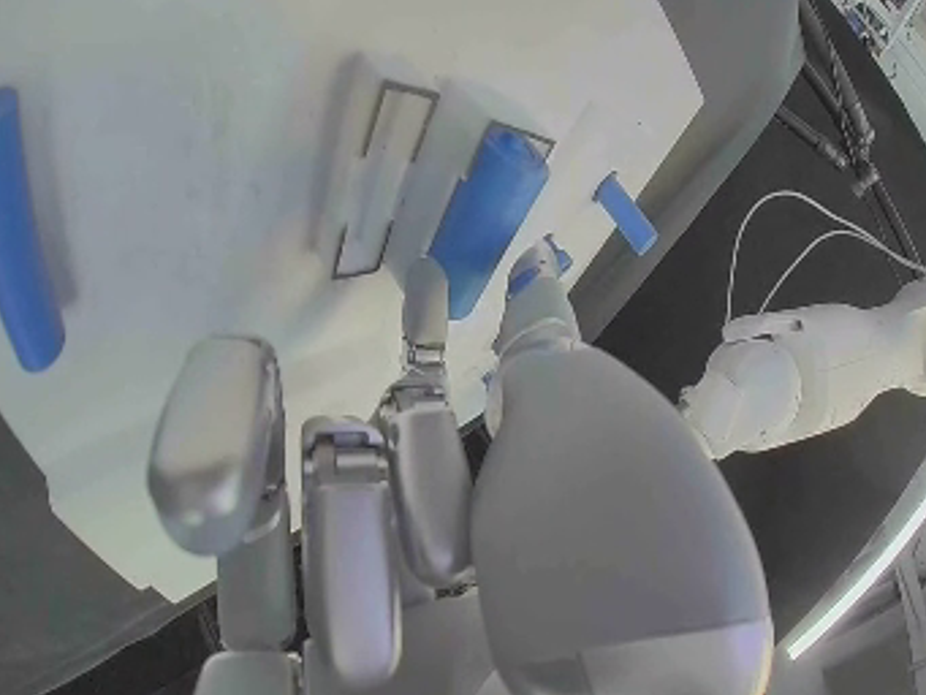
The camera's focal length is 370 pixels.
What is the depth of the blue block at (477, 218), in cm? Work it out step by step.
Physical size ≈ 2.5 cm
Opposite edges: (448, 203), (513, 237)
Apparent size = √((513 - 448)² + (237 - 203)²) = 73 px
Distance from the camera = focal length · physical size / apparent size = 370 · 2.5 / 73 = 12.7 cm
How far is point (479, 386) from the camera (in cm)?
37.5
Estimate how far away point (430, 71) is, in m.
0.093
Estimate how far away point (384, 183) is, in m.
0.099
